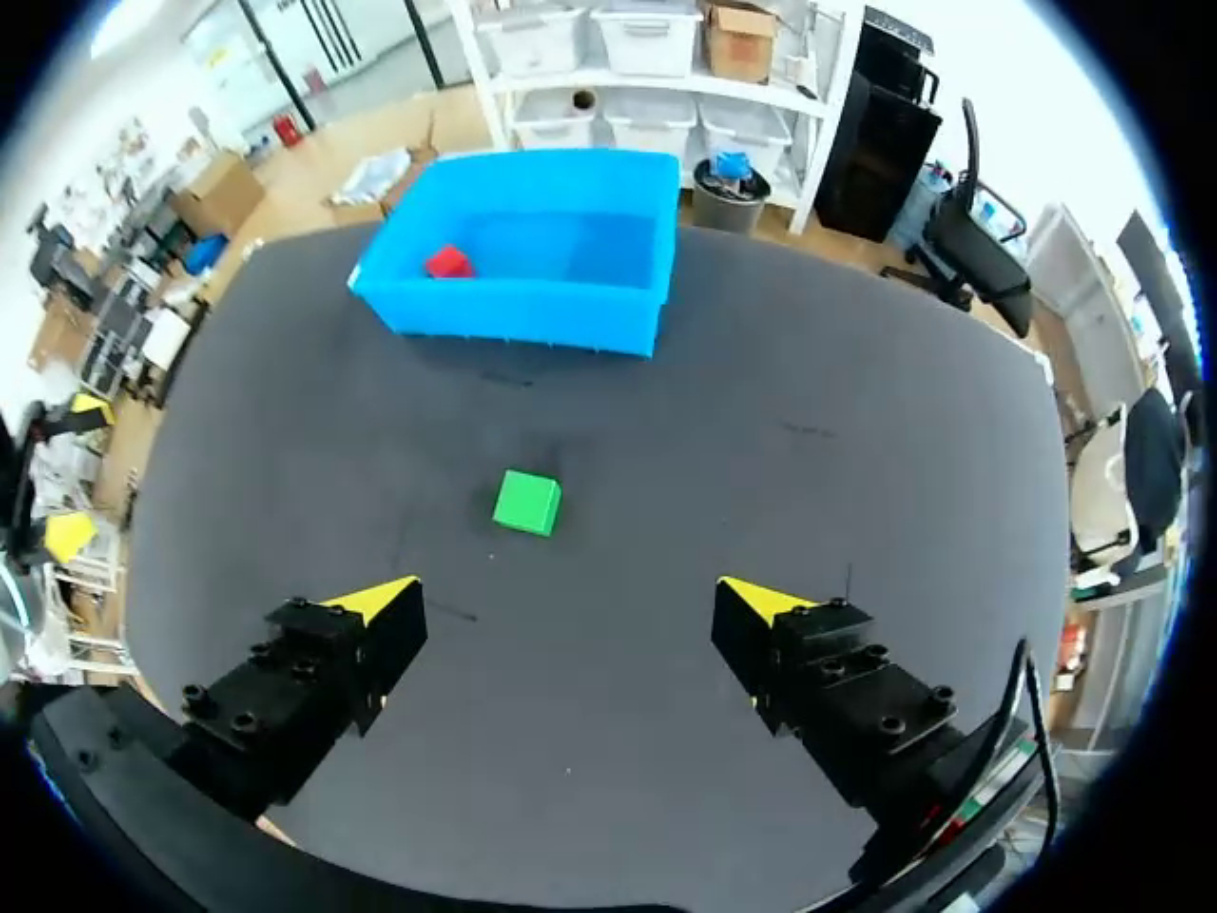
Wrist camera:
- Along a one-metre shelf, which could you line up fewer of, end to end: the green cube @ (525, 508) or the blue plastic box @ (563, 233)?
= the blue plastic box
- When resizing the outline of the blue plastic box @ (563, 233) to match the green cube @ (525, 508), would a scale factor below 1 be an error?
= no
